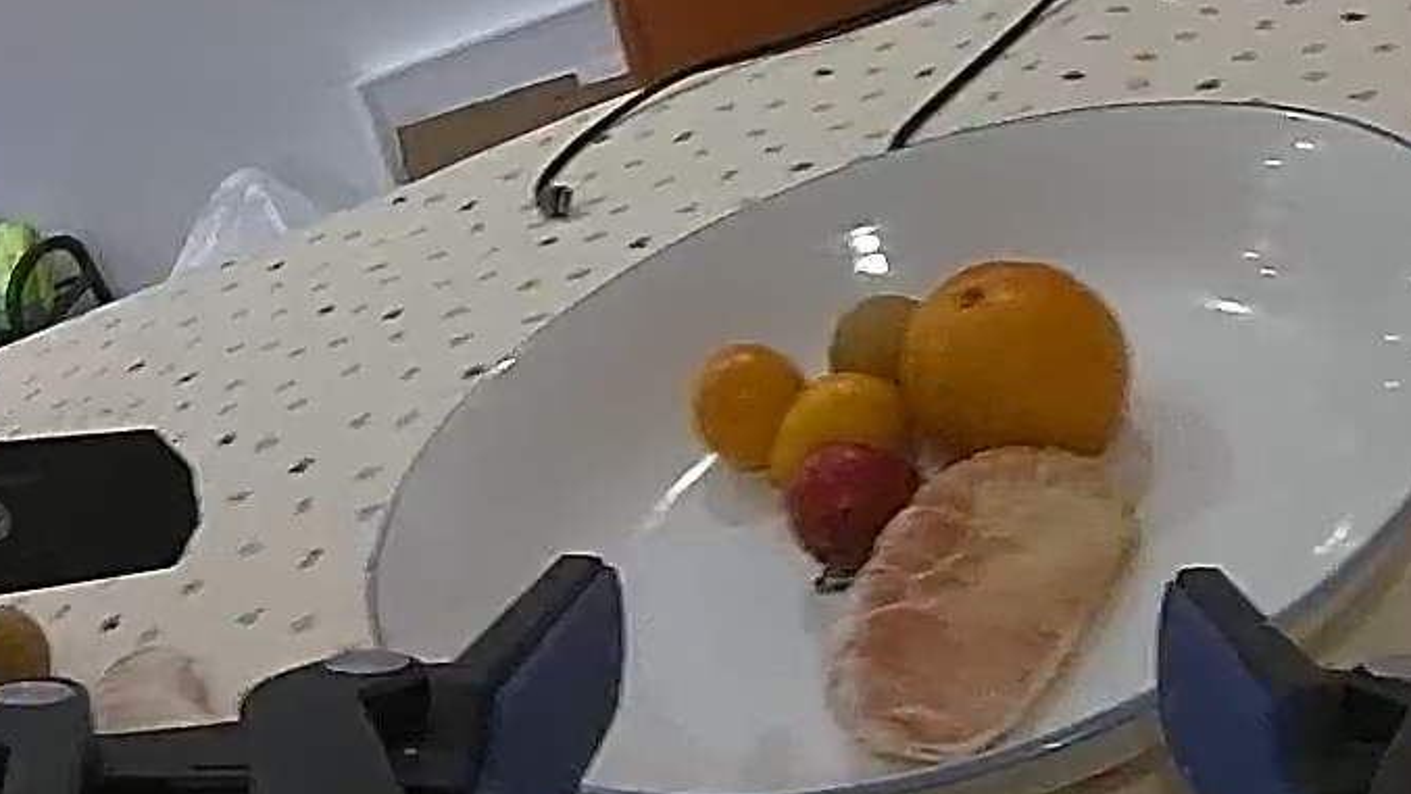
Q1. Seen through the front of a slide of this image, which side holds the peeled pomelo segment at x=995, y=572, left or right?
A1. right

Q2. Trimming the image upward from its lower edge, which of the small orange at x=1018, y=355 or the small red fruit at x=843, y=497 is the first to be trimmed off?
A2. the small red fruit

